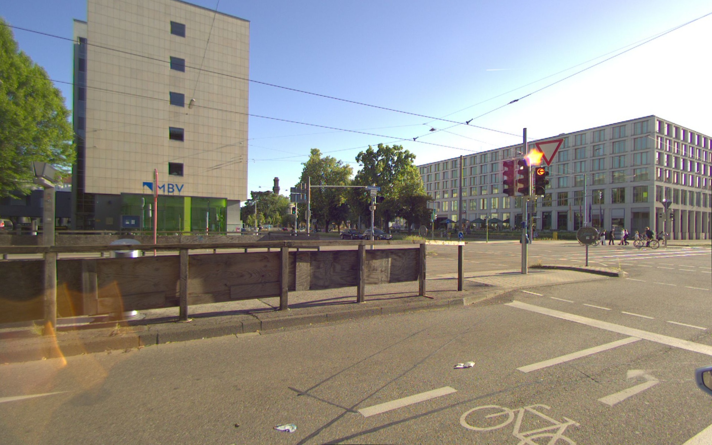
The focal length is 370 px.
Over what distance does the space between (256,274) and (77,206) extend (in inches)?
1928

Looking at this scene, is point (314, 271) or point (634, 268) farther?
point (634, 268)

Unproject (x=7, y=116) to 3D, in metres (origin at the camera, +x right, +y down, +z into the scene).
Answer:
(-21.67, -6.43, 22.50)

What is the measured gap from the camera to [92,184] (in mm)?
32401

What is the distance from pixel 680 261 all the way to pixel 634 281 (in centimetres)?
831

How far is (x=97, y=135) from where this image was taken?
32552 mm

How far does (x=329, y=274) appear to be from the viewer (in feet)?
20.4

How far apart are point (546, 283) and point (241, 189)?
113ft

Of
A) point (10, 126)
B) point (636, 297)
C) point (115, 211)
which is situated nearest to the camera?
point (636, 297)

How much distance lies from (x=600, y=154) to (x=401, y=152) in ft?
148

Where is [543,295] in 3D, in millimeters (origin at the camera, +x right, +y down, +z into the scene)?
(3963, 1459, 7837)

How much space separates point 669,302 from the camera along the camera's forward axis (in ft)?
24.3

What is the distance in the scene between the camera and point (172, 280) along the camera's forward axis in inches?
197

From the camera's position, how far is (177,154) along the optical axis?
3580cm

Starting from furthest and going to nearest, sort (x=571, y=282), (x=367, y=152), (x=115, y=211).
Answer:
(x=367, y=152)
(x=115, y=211)
(x=571, y=282)

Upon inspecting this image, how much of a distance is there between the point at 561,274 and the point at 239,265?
30.8 feet

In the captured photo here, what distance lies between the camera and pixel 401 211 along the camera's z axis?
60734mm

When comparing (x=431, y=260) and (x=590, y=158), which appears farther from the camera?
(x=590, y=158)

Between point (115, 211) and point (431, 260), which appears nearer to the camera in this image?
point (431, 260)

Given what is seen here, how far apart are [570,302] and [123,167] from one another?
37407mm

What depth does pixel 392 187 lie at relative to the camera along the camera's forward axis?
199 ft

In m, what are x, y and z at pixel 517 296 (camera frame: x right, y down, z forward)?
(3.37, 1.46, 7.74)

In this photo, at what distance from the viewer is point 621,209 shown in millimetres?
73615
